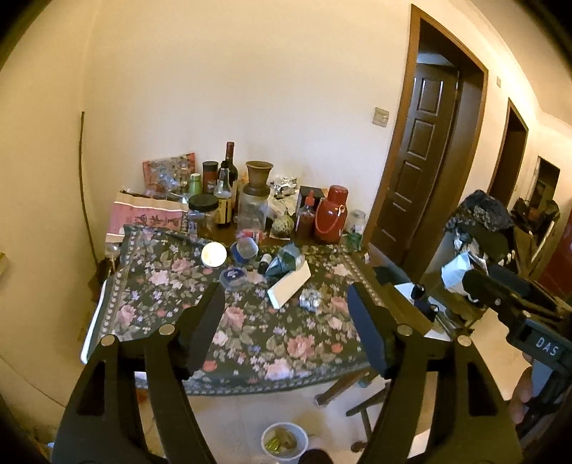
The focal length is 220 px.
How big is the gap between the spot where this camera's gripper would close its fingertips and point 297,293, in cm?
43.0

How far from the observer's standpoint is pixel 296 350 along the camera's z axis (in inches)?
15.69

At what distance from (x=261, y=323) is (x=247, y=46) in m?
0.94

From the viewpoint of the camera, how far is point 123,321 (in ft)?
1.17

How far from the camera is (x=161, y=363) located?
5.5 cm

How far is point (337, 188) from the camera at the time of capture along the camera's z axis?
2.251 feet

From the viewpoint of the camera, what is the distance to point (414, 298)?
4.987 feet

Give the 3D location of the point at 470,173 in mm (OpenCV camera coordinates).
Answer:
(1415, -435, 1201)

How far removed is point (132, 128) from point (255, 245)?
2.411 feet

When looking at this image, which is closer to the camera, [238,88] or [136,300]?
[136,300]

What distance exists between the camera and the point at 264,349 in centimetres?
39.0

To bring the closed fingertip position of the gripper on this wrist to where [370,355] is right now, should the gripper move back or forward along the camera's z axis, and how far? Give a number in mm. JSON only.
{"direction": "back", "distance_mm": 59}

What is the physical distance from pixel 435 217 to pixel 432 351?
1887 millimetres

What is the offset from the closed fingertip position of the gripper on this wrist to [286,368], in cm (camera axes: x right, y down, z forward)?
(0.1, 22.9, 22.9)

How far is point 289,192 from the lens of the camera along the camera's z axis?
0.95 m

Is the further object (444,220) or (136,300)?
(444,220)

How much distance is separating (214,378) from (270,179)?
81.0 cm

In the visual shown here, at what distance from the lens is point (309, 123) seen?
0.86m

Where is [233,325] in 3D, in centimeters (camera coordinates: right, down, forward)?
(-11.2, 20.4, 42.9)

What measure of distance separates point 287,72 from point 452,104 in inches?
55.21

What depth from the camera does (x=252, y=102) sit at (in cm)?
76.6

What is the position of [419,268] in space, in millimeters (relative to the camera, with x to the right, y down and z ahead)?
(1204, 351, 1710)

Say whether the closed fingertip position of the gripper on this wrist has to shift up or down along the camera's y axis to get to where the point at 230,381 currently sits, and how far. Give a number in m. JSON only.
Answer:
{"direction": "down", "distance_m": 0.246}

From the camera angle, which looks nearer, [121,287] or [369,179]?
[121,287]

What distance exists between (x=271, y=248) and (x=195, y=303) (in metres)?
0.29

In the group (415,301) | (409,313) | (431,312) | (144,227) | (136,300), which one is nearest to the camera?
(136,300)

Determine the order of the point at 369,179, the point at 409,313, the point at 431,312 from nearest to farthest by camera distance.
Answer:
the point at 409,313, the point at 369,179, the point at 431,312
